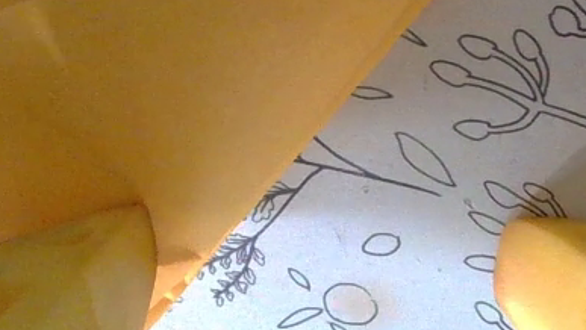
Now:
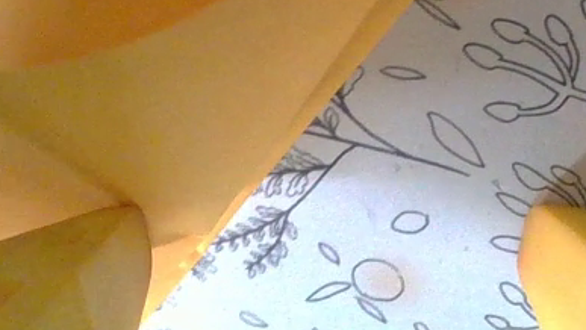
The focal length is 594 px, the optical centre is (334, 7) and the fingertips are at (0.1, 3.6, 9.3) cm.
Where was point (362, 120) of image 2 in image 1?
[328, 142]
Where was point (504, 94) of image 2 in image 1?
[474, 112]
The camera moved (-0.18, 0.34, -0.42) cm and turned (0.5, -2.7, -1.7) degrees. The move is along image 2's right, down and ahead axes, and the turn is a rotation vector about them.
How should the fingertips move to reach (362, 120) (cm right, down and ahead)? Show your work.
Same point in image 1: (328, 142)
Lens distortion: small
Without the rotation = (328, 142) rotated by (-0.5, 2.7, 1.7) degrees = (352, 148)
Shift in y = 148 - 120 = 28 px
Pixels from centre = 148 - 7 = 141 px
Depth = (focal length × move down - pixels from centre × move ahead) / shift = (594 × 0.34 - 141 × (-0.42)) / 28 = (201.96 - (-59.22)) / 28 = 261.18 / 28 = 9.3 cm
Right of the camera = (x - centre x) × depth / focal length = (362 - 334) × 9.3 / 594 = 0.4 cm
Down from the camera = (y - centre y) × depth / focal length = (120 - 7) × 9.3 / 594 = 1.8 cm
From the fingertips = (right, down, depth) - fingertips = (0.4, 1.8, 9.3) - (0.1, 3.6, 9.3) = (0.3, -1.8, 0.0) cm
Would closing now pinch that exact spot? maybe
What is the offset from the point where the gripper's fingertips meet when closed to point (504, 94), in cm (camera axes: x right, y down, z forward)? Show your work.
Same point in image 1: (474, 112)
Lens distortion: small
Without the rotation = (474, 112) rotated by (-0.5, 2.7, 1.7) degrees = (501, 123)
Shift in y = 123 - 94 = 29 px
Pixels from centre = 123 - 7 = 116 px
Depth = (focal length × move down - pixels from centre × move ahead) / shift = (594 × 0.34 - 116 × (-0.42)) / 29 = (201.96 - (-48.72)) / 29 = 250.68 / 29 = 8.6 cm
Right of the camera = (x - centre x) × depth / focal length = (504 - 334) × 8.6 / 594 = 2.5 cm
Down from the camera = (y - centre y) × depth / focal length = (94 - 7) × 8.6 / 594 = 1.3 cm
From the fingertips = (right, down, depth) - fingertips = (2.5, 1.3, 8.6) - (0.1, 3.6, 9.3) = (2.4, -2.3, -0.7) cm
Would closing now pinch that exact spot? no
